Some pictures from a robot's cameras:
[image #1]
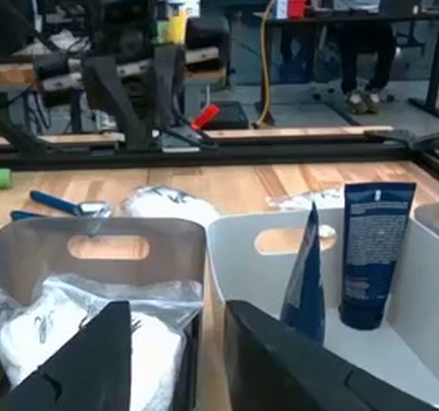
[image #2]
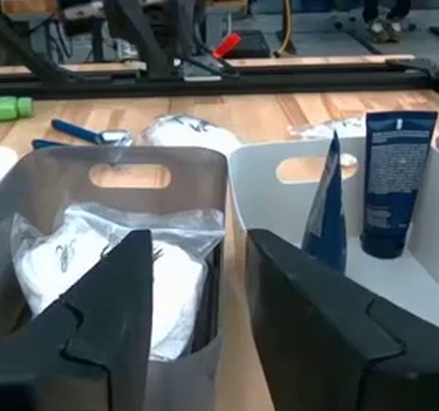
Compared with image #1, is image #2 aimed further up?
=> no
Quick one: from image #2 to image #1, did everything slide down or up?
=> down
